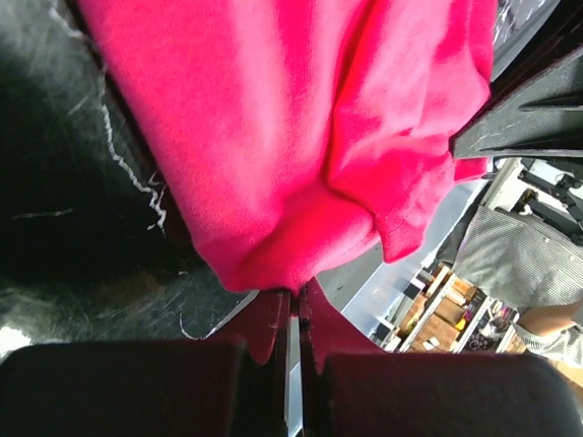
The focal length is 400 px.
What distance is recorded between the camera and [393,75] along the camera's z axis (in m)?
0.125

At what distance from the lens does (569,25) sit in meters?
0.173

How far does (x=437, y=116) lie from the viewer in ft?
0.552

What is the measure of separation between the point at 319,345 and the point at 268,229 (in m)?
0.052

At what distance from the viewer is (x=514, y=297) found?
1.358m

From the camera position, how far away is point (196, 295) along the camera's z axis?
13.4cm

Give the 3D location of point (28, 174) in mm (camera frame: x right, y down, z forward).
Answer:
(-44, -7, 67)

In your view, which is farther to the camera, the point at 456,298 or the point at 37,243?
the point at 456,298

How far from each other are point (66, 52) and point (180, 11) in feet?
0.061

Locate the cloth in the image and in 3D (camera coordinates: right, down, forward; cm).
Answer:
[279, 133], at (-0.3, -2.3, 10.9)

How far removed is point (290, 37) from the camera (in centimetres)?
8.9

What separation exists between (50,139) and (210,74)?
3.0cm

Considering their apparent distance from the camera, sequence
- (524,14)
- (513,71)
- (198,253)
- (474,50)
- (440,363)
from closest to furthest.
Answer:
1. (440,363)
2. (198,253)
3. (474,50)
4. (513,71)
5. (524,14)

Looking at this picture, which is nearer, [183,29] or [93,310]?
[183,29]

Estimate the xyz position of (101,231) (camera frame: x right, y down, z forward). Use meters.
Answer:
(-0.041, 0.003, 0.086)

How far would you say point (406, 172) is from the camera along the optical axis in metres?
0.159

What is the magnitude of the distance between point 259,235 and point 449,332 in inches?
155.29

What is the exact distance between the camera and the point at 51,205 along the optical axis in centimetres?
7.3
